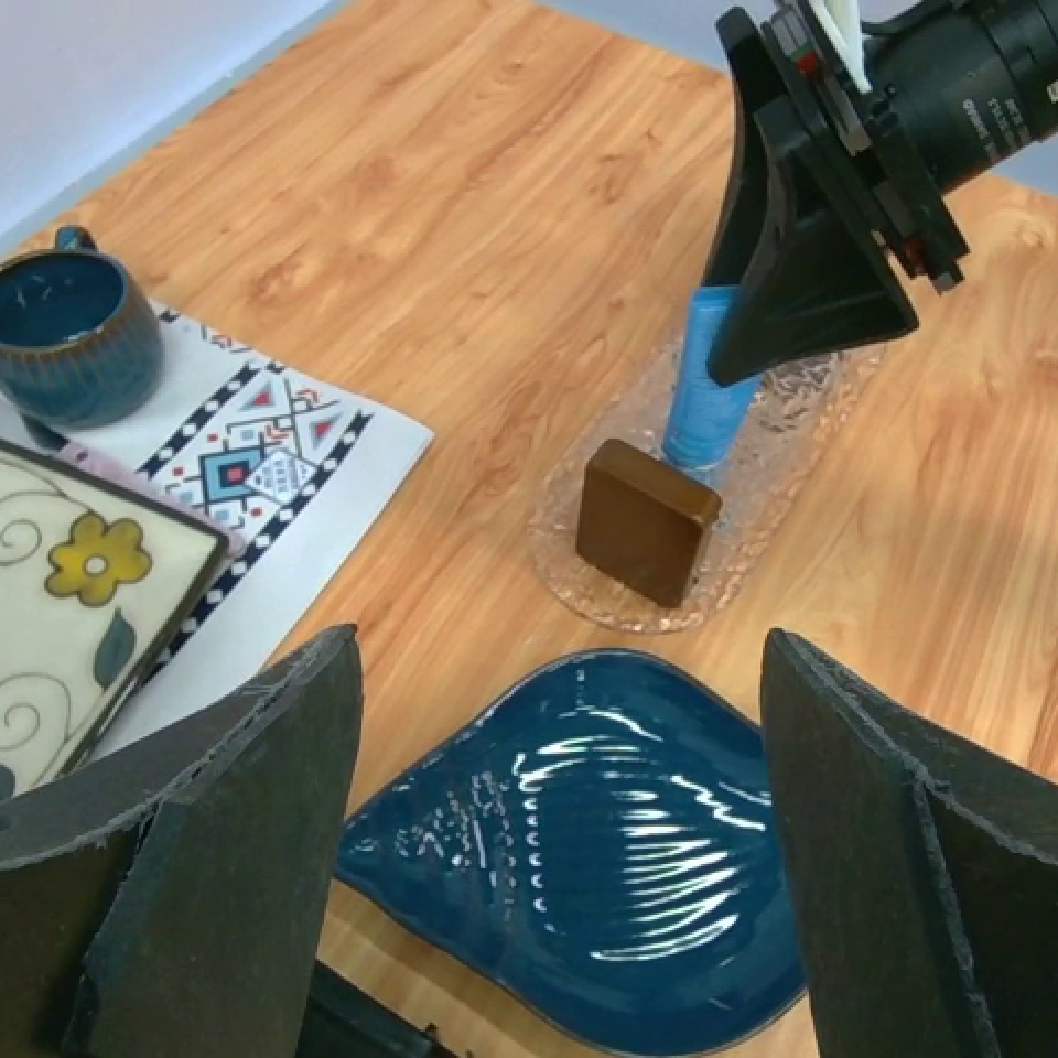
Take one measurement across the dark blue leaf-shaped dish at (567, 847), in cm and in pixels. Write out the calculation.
Actual span ≈ 14.5 cm
Opposite edges: (517, 994), (715, 694)
Span in the image = √((715 − 517)² + (994 − 694)²) = 359 px
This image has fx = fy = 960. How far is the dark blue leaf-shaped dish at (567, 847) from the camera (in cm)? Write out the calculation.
Distance = focal length × actual span / span in the image = 960 × 14.5 / 359 = 38.8 cm
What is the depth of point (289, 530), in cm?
48.1
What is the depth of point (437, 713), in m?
0.436
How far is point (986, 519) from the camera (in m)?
0.511
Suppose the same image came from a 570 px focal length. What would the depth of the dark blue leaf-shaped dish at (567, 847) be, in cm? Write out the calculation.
Distance = focal length × actual span / span in the image = 570 × 14.5 / 359 = 23.0 cm
